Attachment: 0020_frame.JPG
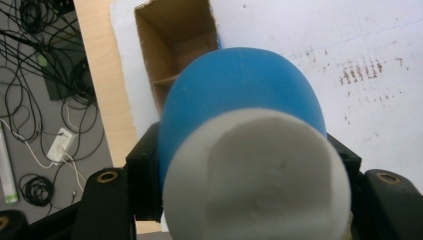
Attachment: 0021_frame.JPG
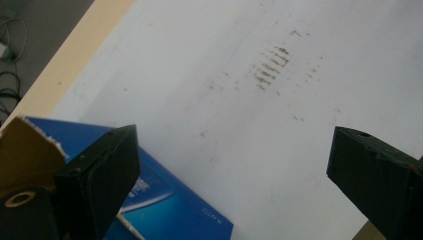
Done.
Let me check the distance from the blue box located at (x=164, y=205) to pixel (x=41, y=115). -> I'd say 13.2 inches.
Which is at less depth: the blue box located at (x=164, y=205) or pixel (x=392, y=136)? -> Should be the blue box located at (x=164, y=205).
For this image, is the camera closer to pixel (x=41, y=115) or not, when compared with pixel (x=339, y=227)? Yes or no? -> no
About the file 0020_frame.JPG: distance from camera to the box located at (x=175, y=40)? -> It's about 16.2 inches away.
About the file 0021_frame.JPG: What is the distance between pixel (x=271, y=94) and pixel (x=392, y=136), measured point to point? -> Estimated: 6.9 inches.
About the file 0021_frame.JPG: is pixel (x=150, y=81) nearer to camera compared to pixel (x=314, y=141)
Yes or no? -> no
